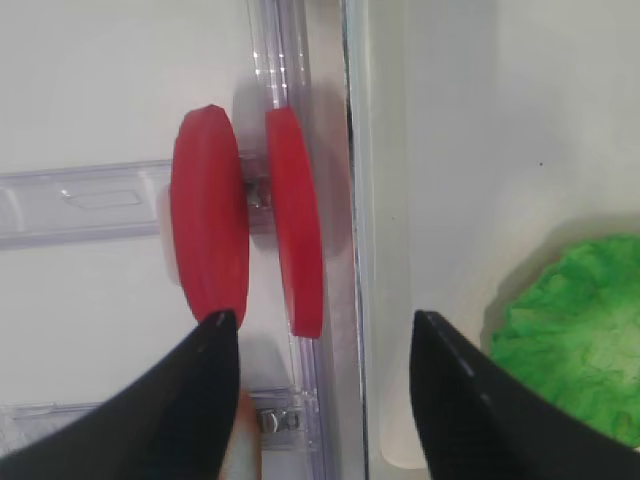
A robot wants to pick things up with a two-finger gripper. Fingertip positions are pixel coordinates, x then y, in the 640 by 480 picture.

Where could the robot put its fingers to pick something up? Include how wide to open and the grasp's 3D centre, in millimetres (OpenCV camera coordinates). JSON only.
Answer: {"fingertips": [[254, 221], [354, 205]], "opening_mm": 35, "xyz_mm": [-6, -2, 169]}

